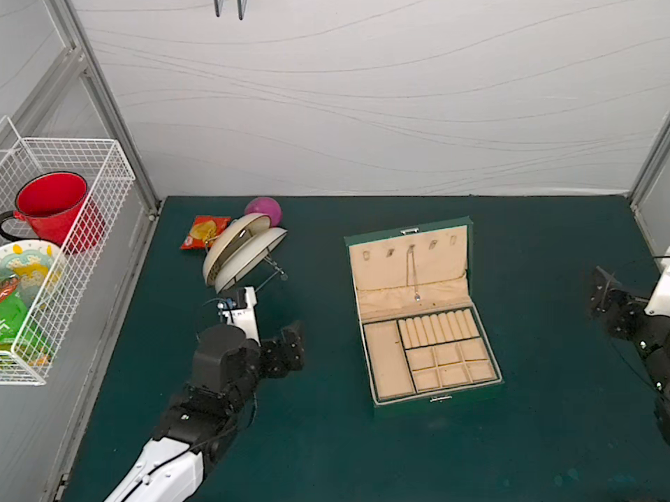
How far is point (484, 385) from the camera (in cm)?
86.6
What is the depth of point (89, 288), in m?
0.692
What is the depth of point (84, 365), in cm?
99.0
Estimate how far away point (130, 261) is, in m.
1.181
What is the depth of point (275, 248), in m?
1.062
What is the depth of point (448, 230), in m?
0.907
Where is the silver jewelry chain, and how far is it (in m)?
(418, 299), 0.965 m
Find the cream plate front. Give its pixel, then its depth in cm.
(266, 244), 91.4 cm
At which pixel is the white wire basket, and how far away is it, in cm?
(56, 204), 67.3 cm
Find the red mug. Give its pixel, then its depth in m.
(58, 209), 0.666 m
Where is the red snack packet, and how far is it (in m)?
(204, 230), 1.148 m
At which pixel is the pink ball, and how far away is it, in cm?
(267, 206), 114.5 cm
